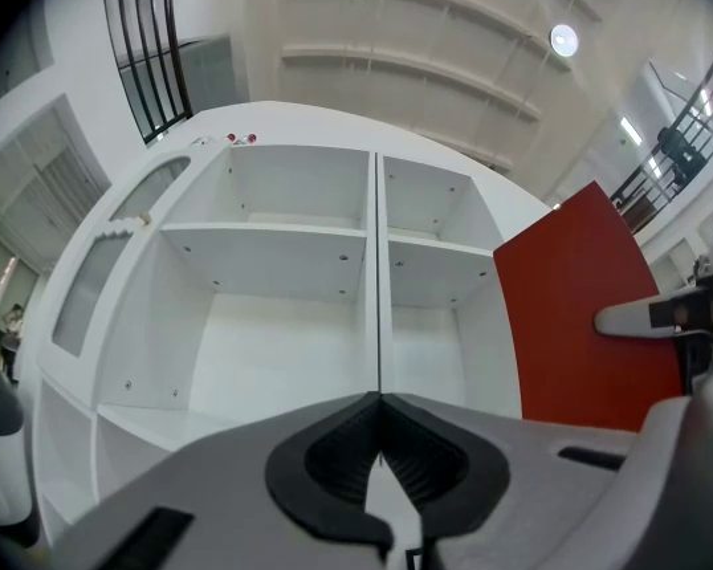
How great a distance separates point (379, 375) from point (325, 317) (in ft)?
1.017

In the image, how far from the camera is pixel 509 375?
11.53 inches

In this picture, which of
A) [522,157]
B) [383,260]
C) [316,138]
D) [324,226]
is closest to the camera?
[383,260]

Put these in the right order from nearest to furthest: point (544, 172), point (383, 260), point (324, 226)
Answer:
point (383, 260) < point (324, 226) < point (544, 172)

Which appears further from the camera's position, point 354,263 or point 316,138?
point 316,138

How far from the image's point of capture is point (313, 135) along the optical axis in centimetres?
107.7

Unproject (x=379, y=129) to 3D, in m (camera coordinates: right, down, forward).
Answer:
(0.145, -1.182, 1.309)

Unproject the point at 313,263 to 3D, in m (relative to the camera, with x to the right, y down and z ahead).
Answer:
(-0.083, -0.042, 0.385)

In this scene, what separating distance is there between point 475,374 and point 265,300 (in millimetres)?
561

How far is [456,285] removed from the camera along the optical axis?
419mm

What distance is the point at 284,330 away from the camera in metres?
0.477

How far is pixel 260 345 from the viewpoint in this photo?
454 millimetres

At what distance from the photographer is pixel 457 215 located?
561mm

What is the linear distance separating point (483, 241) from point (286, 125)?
58.20 inches

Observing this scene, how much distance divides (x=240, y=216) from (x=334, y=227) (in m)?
0.315

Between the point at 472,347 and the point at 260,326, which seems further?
the point at 260,326

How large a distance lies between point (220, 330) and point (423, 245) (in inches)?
20.13

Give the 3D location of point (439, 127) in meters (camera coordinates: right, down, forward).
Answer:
(1.676, -3.442, 3.506)

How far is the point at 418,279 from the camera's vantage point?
1.335 feet

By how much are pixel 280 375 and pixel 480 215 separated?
24.63 inches

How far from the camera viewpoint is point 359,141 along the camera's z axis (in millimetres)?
1097

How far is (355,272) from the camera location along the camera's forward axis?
404 mm

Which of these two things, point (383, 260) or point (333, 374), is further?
point (333, 374)
